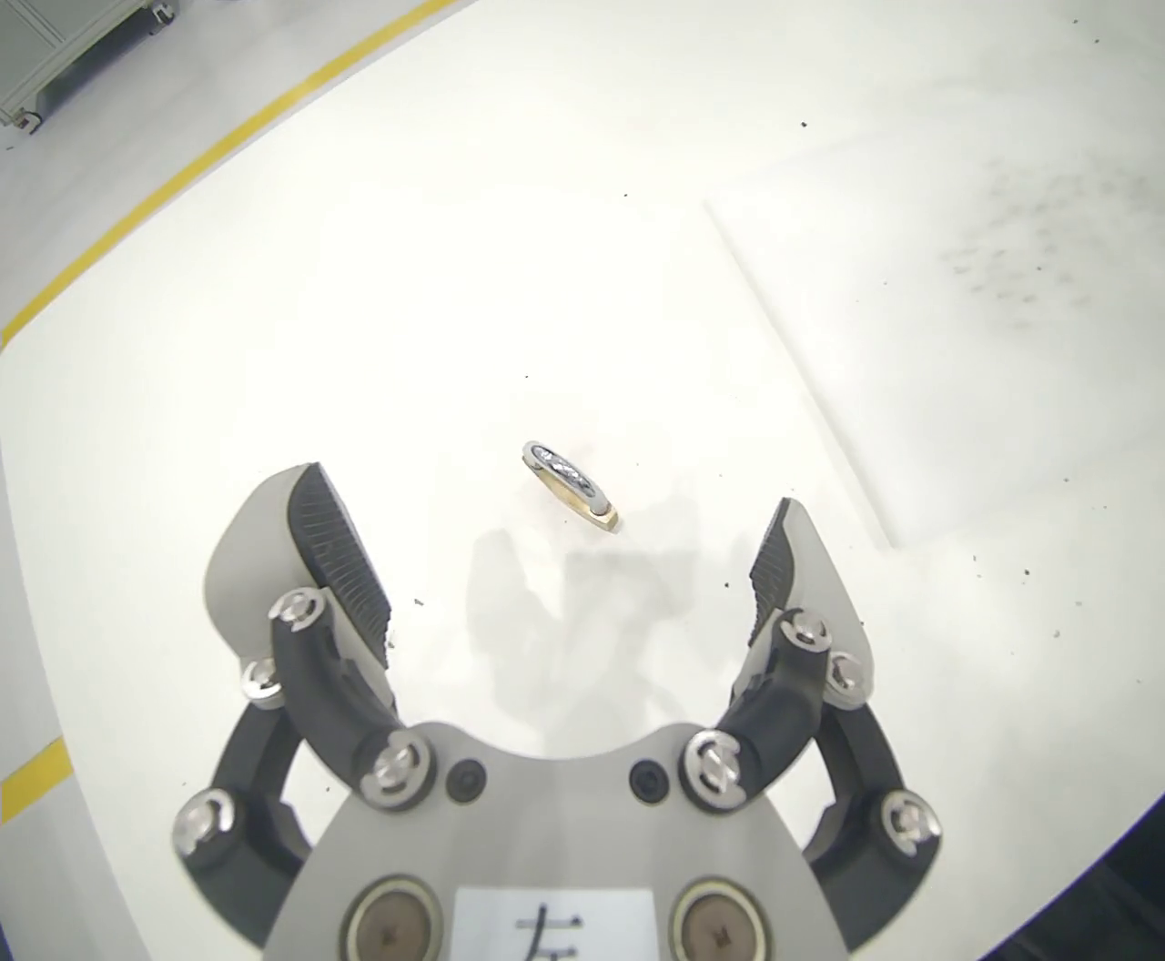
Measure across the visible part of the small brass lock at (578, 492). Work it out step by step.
Physical size ≈ 5.5 cm
Opposite edges: (524, 447), (616, 524)
Size in pixels = √((616 − 524)² + (524 − 447)²) = 120 px
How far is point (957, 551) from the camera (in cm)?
18.2
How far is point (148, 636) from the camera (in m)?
0.229
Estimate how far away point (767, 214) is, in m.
0.226
